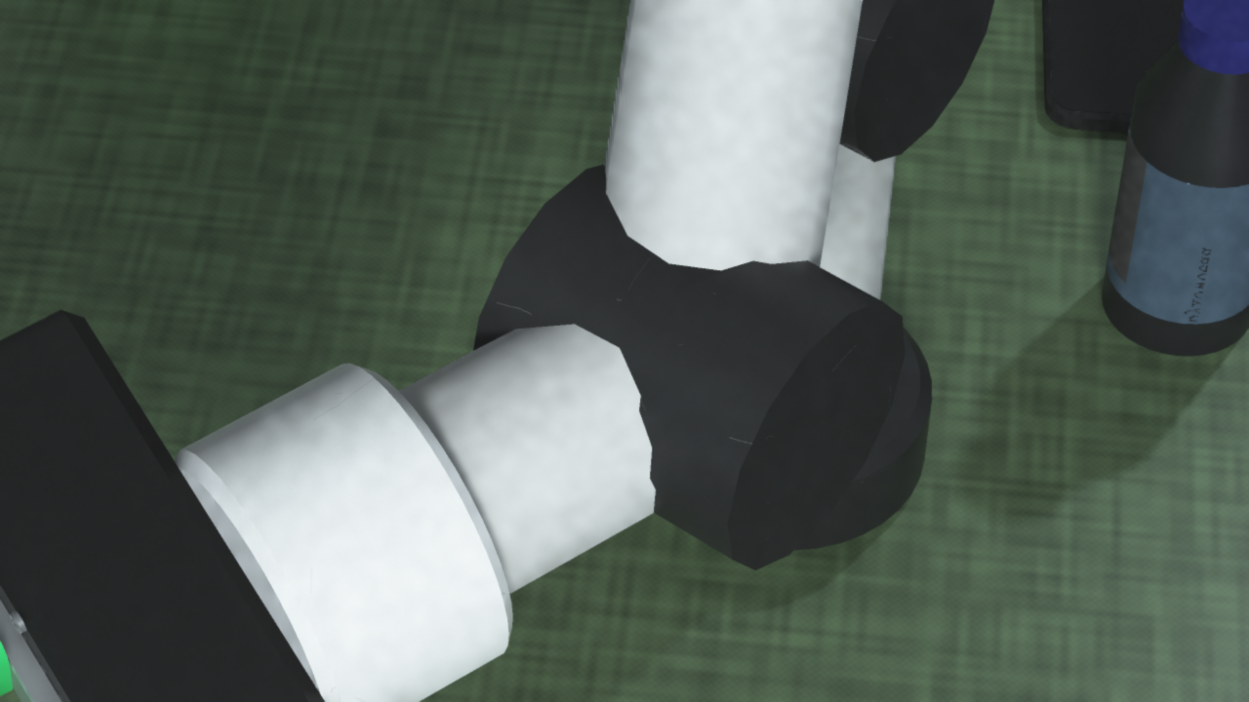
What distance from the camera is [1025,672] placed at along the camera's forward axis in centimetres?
104.4

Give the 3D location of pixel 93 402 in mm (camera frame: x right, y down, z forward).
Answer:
(-117, 11, 773)

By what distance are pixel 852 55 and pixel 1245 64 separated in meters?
0.287

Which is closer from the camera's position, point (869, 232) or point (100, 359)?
point (100, 359)

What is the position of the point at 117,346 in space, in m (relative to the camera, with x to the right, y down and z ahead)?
(-0.163, -0.001, 1.130)

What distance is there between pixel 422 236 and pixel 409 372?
2.49 inches

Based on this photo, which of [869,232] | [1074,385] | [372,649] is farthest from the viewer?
[1074,385]

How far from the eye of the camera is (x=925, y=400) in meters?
1.076

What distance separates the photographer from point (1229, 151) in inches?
42.33

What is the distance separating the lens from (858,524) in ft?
3.513

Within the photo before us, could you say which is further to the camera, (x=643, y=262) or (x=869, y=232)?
(x=869, y=232)

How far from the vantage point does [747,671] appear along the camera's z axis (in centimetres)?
104.2

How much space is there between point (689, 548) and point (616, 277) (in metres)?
0.297

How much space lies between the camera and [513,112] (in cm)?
121.4

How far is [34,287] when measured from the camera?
1.149 meters

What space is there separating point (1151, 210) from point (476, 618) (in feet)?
1.324

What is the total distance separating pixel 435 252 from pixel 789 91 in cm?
38.7

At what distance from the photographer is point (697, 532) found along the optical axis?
0.794m

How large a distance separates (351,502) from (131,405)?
0.196 feet

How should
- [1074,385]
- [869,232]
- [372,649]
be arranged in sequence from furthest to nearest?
[1074,385], [869,232], [372,649]

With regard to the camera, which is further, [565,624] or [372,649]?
[565,624]

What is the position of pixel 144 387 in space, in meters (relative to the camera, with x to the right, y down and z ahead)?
(-0.153, 0.012, 1.118)

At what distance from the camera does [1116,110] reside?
3.966 feet
